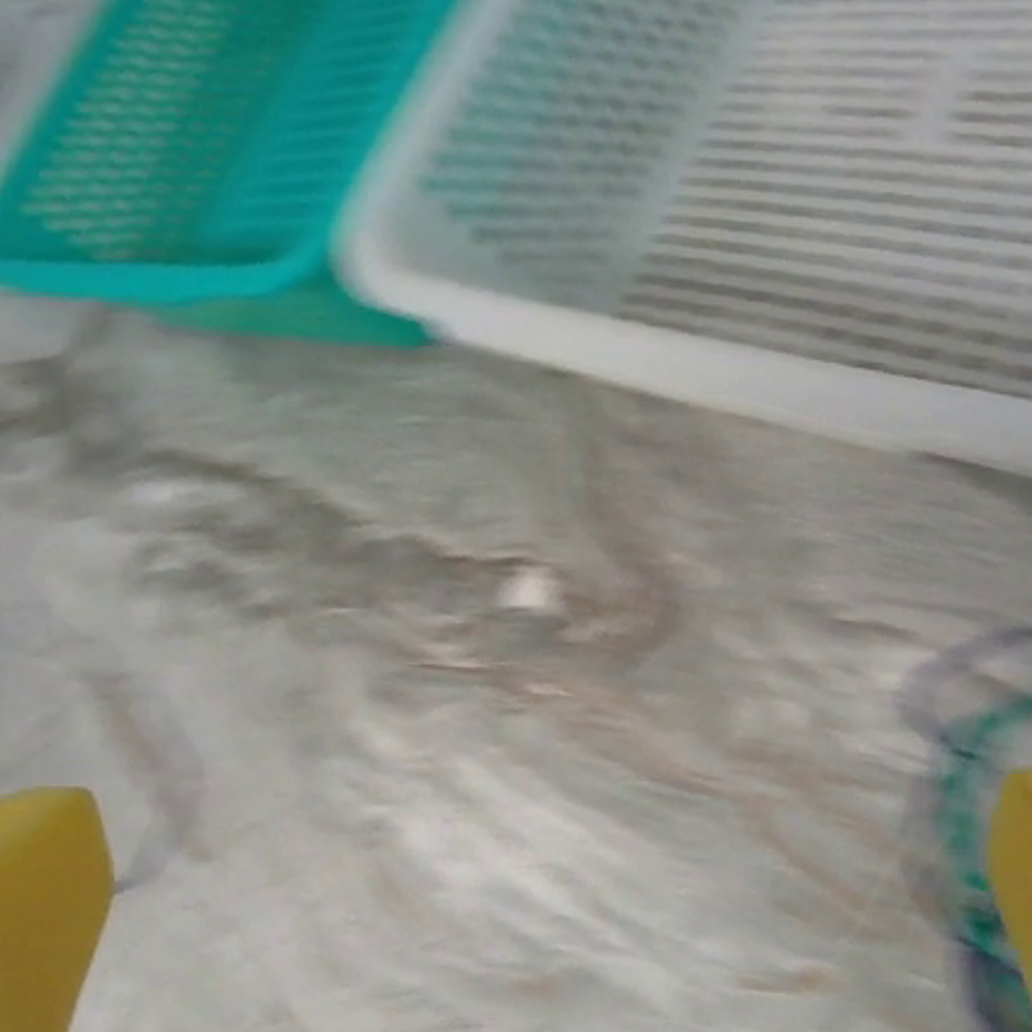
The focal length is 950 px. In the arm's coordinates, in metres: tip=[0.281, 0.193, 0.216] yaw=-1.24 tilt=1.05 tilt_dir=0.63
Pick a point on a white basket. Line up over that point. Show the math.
White basket: at (899, 164)
Going straight down, the gripper lands at: (902, 942)
Error right in the image ≈ 0.053 m
Error up in the image ≈ 0.248 m
Image right, in the arm's axes = (cos(yaw), sin(yaw)) = (cos(-1.24), sin(-1.24)) = (0.325, -0.946)
Image up, in the arm's axes = (-sin(yaw), cos(yaw)) = (0.946, 0.325)
Move = error right × image right + error up × image up = 0.053 × (0.325, -0.946) + 0.248 × (0.946, 0.325) = (0.252, 0.030) m
Target = tip + move = (0.281, 0.193) + (0.252, 0.030) = (0.533, 0.223) m
Distance to move = √(0.252² + 0.030²) = 0.254 m
Lined up before moving (within 0.02 m)? 0.254 ≥ 0.02, so no
